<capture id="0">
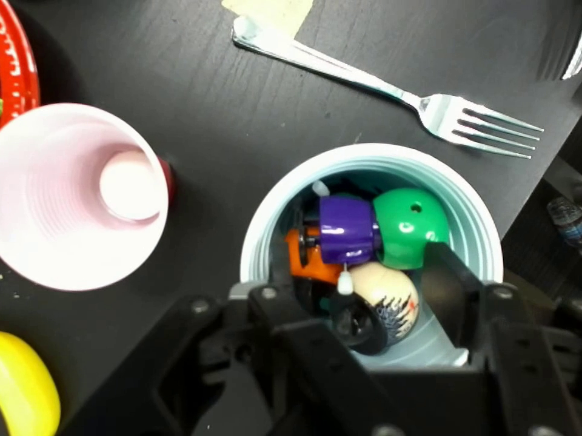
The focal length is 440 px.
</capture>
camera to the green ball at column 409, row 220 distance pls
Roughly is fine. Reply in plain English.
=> The green ball at column 409, row 220 lies at roughly 173 millimeters from the camera.
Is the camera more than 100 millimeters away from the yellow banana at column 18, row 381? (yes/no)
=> yes
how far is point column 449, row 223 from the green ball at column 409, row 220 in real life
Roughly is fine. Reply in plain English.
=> The Euclidean distance from the green ball at column 409, row 220 to point column 449, row 223 measures 18 millimeters.
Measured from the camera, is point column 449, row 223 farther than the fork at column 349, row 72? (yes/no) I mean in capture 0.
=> no
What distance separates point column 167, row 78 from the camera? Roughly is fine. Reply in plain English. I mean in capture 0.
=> The camera is separated from point column 167, row 78 by 275 millimeters.
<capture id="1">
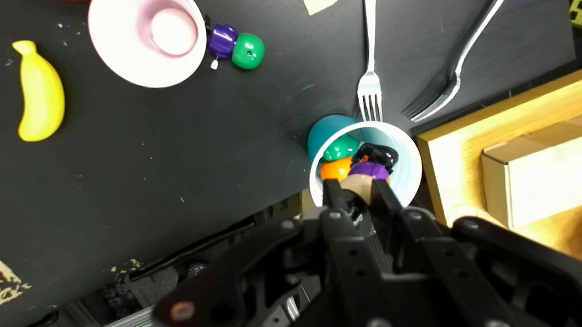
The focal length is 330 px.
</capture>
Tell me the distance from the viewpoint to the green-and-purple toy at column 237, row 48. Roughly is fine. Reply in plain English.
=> From the lens, the green-and-purple toy at column 237, row 48 is about 319 millimeters away.
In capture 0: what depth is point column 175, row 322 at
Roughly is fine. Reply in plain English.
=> The camera is separated from point column 175, row 322 by 108 millimeters.
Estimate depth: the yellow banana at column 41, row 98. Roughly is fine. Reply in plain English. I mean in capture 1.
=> The yellow banana at column 41, row 98 is at a depth of 310 millimeters.
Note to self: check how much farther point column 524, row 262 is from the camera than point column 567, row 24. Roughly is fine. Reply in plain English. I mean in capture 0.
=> Along the optical axis, point column 524, row 262 lies beyond point column 567, row 24 by 772 millimeters.
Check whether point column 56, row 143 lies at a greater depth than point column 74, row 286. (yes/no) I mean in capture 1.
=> no
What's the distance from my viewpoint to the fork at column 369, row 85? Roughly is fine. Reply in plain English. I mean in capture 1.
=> Measured from the camera, the fork at column 369, row 85 is 375 millimeters away.
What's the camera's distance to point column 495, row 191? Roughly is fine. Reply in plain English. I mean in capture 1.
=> Point column 495, row 191 sits 393 millimeters from the camera.
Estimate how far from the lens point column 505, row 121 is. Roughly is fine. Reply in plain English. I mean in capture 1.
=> In camera coordinates, point column 505, row 121 has a depth of 389 millimeters.
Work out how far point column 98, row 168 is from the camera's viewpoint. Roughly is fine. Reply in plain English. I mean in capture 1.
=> The camera sees point column 98, row 168 at a depth of 365 millimeters.
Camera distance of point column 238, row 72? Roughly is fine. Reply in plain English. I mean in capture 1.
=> The distance from the camera to point column 238, row 72 comes out to 352 millimeters.
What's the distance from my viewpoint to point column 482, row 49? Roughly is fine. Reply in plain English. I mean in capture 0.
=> From where the picture was taken, point column 482, row 49 is about 277 millimeters away.
